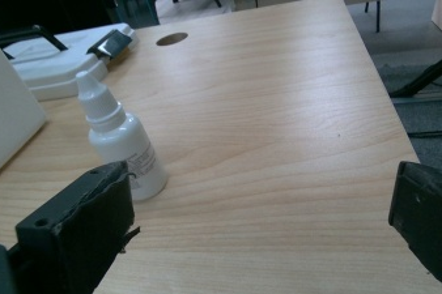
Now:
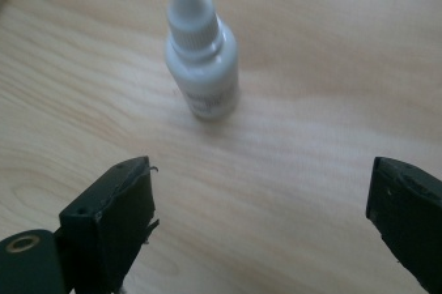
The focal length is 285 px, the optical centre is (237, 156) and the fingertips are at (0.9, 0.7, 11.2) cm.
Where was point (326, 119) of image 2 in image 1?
[241, 170]
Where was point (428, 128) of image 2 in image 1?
[325, 148]
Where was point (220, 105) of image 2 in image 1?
[145, 176]
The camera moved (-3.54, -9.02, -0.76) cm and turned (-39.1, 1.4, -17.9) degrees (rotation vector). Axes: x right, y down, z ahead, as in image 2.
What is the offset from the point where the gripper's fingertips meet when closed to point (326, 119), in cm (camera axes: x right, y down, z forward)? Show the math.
Match in image 1: (241, 170)
Lens distortion: small
Corrected for the turn = (241, 170) rotated by (39.1, -1.4, 17.9) degrees = (265, -50)
Disparity in y = -50 − 119 = -169 px
Pixels from centre = -50 − 156 = -206 px
Depth = (focal length × move down − pixels from centre × move ahead) / disparity = (285 × (-9.02) − (-206) × (-0.76)) / (-169) = (-2570.7 − 156.56) / (-169) = -2727.26 / (-169) = 16.1 cm
Right of the camera = (x − centre x) × depth / focal length = (326 − 237) × 16.1 / 285 = 5.0 cm
Down from the camera = (y − centre y) × depth / focal length = (119 − 156) × 16.1 / 285 = -2.1 cm
Offset = (right, down, depth) − fingertips = (5.0, -2.1, 16.1) − (0.9, 0.7, 11.2) = (4.1, -2.8, 4.9) cm
Would closing now pinch that exact spot? no
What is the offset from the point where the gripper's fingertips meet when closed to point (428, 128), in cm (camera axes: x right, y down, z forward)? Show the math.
Match in image 1: (325, 148)
Lens distortion: small
Corrected for the turn = (325, 148) rotated by (39.1, -1.4, 17.9) degrees = (373, -44)
Disparity in y = -44 − 128 = -172 px
Pixels from centre = -44 − 156 = -200 px
Depth = (focal length × move down − pixels from centre × move ahead) / disparity = (285 × (-9.02) − (-200) × (-0.76)) / (-172) = (-2570.7 − 152) / (-172) = -2722.7 / (-172) = 15.8 cm
Right of the camera = (x − centre x) × depth / focal length = (428 − 237) × 15.8 / 285 = 10.6 cm
Down from the camera = (y − centre y) × depth / focal length = (128 − 156) × 15.8 / 285 = -1.6 cm
Offset = (right, down, depth) − fingertips = (10.6, -1.6, 15.8) − (0.9, 0.7, 11.2) = (9.7, -2.3, 4.6) cm
Would closing now pinch that exact spot? no
